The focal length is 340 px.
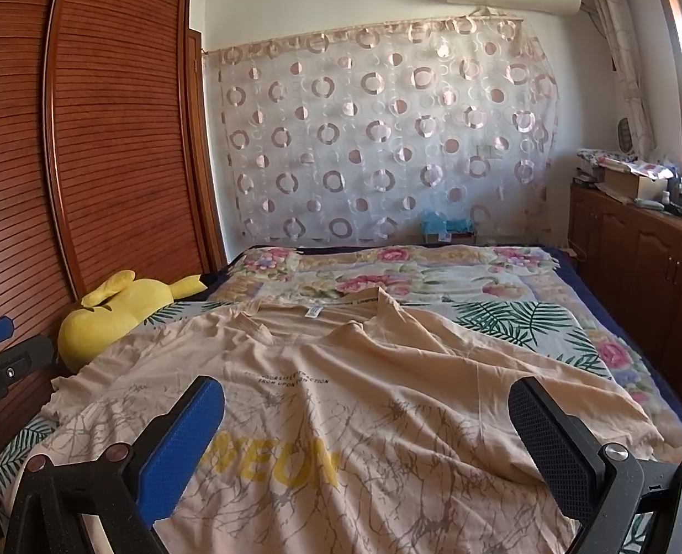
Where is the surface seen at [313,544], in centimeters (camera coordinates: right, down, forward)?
(-2.3, 18.7, 18.6)

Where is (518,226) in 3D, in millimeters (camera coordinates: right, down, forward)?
(1146, -332, 2006)

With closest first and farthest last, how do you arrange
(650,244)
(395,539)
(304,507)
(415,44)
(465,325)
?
(395,539) < (304,507) < (465,325) < (650,244) < (415,44)

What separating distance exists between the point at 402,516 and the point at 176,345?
0.38 meters

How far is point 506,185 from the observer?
1938mm

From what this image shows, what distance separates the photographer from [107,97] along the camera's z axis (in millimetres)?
833

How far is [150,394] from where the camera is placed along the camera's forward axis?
359mm

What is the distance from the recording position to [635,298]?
115.5 cm

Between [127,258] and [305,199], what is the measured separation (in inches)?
56.20

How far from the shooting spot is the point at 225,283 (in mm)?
1346

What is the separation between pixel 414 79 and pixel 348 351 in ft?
6.54

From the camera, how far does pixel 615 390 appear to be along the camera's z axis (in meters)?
0.27

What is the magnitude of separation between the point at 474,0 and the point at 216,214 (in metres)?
2.33

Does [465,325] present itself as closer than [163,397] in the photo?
No

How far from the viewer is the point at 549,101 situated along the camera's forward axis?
1.67m

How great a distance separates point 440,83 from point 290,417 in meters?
2.11

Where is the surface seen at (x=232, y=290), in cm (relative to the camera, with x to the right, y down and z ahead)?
(-42.0, 5.2, 128.6)

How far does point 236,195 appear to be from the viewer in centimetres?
236.4

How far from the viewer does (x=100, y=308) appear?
2.439 ft

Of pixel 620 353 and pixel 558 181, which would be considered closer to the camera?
pixel 620 353

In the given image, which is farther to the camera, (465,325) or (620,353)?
(620,353)

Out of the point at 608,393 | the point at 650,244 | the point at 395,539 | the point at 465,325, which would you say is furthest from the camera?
the point at 650,244

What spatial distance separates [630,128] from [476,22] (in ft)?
3.86
